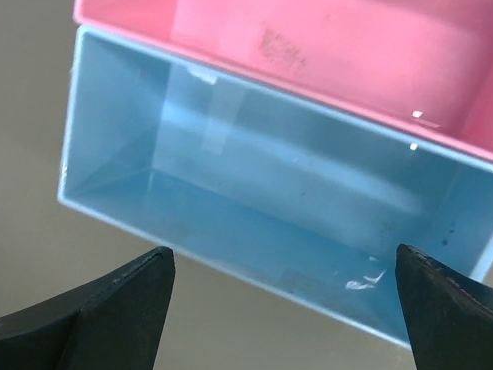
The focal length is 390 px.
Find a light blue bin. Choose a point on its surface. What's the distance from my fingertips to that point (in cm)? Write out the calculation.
Where the fingertips would meet: pixel (282, 256), depth ≈ 14.9 cm
Light blue bin: pixel (291, 194), depth ≈ 21.5 cm
Forward = object depth - fingertip depth = 21.5 - 14.9 = 6.6 cm
Right of the fingertips ≈ 0.5 cm
Down from the fingertips ≈ -2.5 cm
Distance = √(forward² + right² + down²) = √(6.6² + 0.5² + (-2.5)²) = 7.1 cm
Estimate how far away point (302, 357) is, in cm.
23.9
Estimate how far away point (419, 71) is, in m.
0.187
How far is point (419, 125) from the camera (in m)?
0.193
